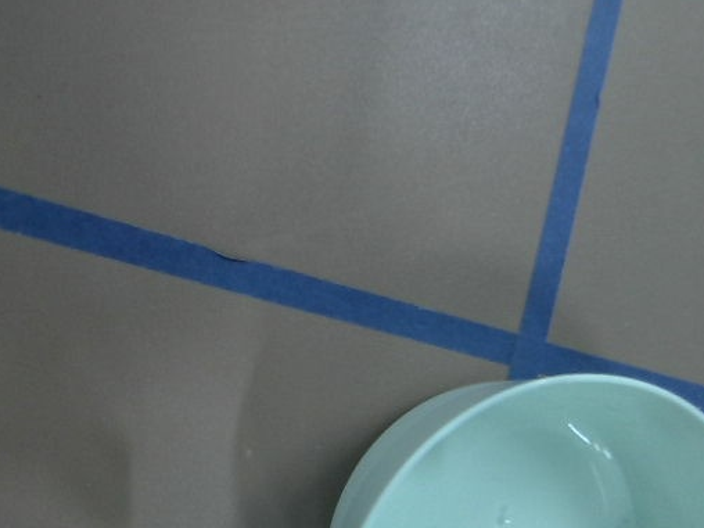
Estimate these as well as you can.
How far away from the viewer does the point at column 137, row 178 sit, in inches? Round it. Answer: About 6 in.
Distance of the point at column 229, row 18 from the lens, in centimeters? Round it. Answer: It's about 17 cm away.
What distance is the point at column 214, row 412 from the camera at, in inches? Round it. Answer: 7 in, roughly.
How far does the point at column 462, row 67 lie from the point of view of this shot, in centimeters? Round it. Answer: Roughly 19 cm from the viewpoint.
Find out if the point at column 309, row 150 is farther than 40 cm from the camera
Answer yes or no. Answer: No.
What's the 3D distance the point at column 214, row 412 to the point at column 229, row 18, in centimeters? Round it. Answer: Somewhere around 10 cm.
